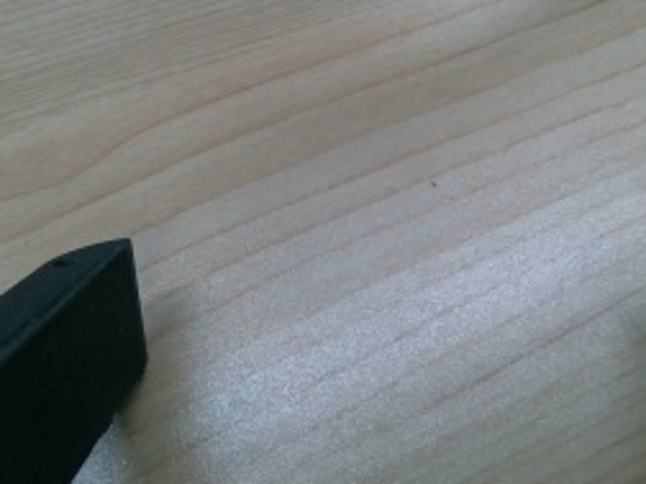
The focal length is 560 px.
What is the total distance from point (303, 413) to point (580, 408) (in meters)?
0.023

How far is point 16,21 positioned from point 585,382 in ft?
0.243

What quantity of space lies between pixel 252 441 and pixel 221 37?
0.045 meters

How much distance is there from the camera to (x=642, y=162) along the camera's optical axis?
56 mm

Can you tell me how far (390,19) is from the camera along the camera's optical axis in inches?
2.59

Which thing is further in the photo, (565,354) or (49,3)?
(49,3)

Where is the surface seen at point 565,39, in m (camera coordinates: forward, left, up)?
(0.064, -0.029, 0.024)

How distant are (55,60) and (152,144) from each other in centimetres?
1.8

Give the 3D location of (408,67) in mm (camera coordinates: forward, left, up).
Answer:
(63, -10, 20)

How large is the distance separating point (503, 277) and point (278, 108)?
0.030 meters

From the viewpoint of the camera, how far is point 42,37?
67 millimetres

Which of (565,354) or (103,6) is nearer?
(565,354)

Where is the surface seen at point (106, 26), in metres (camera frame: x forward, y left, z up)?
(0.067, 0.026, 0.026)

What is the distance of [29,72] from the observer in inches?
2.54

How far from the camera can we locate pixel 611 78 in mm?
61

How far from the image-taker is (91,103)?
0.062 m

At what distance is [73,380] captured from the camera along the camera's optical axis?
36 mm

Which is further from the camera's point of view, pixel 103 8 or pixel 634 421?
pixel 103 8

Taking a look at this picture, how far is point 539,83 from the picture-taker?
61 millimetres

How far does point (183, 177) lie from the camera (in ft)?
0.189
